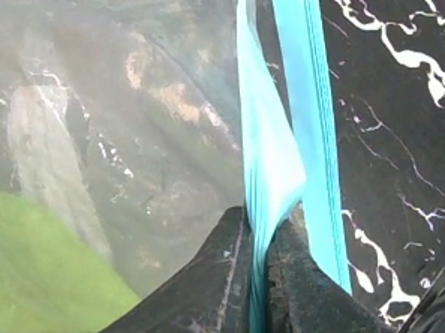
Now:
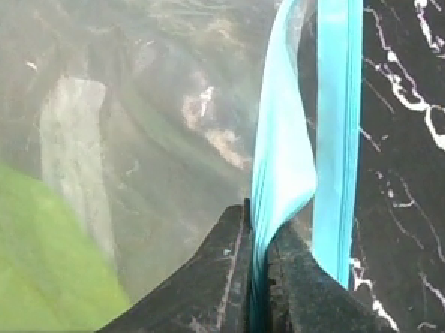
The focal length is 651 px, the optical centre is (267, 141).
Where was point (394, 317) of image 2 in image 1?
[379, 242]
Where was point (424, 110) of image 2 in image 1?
[379, 29]
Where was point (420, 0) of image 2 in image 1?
out of view
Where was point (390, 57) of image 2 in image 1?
out of view
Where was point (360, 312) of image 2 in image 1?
on the gripper
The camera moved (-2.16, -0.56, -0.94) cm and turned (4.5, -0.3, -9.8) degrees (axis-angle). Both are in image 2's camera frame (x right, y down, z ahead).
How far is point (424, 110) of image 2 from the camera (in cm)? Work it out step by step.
In image 1: (379, 29)
Lens distortion: small
Without the rotation = (379, 29) rotated by (-4.5, 0.3, 9.8) degrees = (394, 101)
Disparity in x = 394 - 424 = -30 px
Pixels from centre = 394 - 267 = 127 px
Depth = (focal length * move right - pixels from centre * move ahead) / disparity = (651 * (-2.16) - 127 * (-0.94)) / (-30) = (-1406.16 - (-119.38)) / (-30) = -1286.78 / (-30) = 42.9 cm
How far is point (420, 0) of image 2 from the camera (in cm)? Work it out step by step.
In image 1: out of view, so can't triangulate
Depth ~ 45.7 cm
